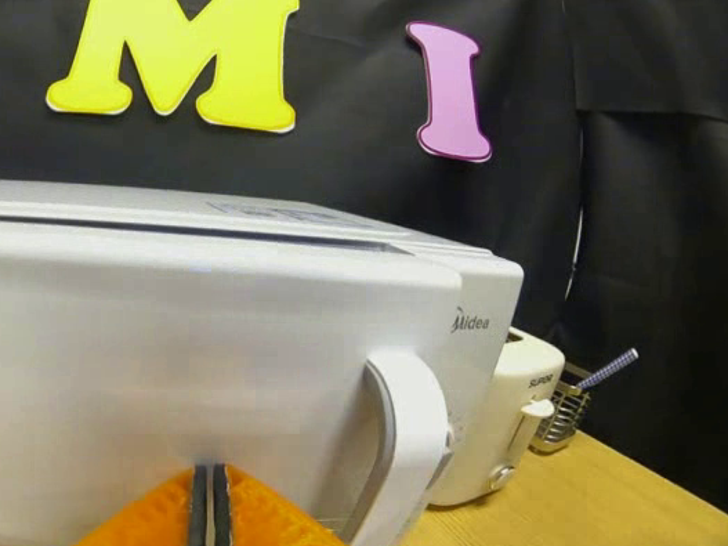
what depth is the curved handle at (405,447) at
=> 0.123 meters, roughly.
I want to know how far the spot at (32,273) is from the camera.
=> 0.087 meters from the camera.
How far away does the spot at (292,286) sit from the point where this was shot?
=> Looks like 0.122 meters.
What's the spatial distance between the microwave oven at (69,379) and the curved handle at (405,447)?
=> It comes to 0.099 meters.
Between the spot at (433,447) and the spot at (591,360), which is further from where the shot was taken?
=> My answer is the spot at (591,360).
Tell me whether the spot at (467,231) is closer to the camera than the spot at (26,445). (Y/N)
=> N.
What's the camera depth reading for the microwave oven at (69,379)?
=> Looks like 0.097 meters.
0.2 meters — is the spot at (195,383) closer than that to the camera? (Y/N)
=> Y.
